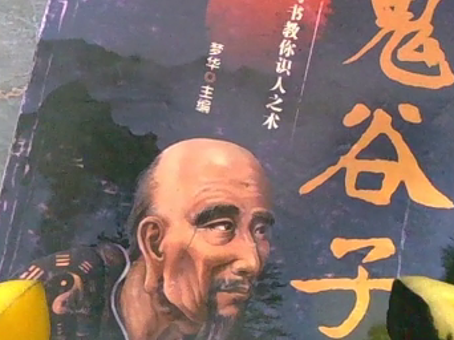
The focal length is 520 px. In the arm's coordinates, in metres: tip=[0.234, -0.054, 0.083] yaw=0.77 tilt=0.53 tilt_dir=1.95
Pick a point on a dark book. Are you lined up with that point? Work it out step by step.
Dark book: pixel (259, 130)
Spot straight below the gripper: (168, 238)
Error right in the image ≈ 0.029 m
Error up in the image ≈ 0.031 m
Image right, in the arm's axes = (cos(yaw), sin(yaw)) = (cos(0.77), sin(0.77)) = (0.718, 0.696)
Image up, in the arm's axes = (-sin(yaw), cos(yaw)) = (-0.696, 0.718)
Move = error right * image right + error up * image up = 0.029 * (0.718, 0.696) + 0.031 * (-0.696, 0.718) = (-0.001, 0.042) m
Goal = tip + move = (0.234, -0.054) + (-0.001, 0.042) = (0.233, -0.012) m
Distance to move = sqrt((-0.001)^2 + 0.042^2) = 0.042 m
Lined up (within 0.02 m)? 0.042 >= 0.02, so no
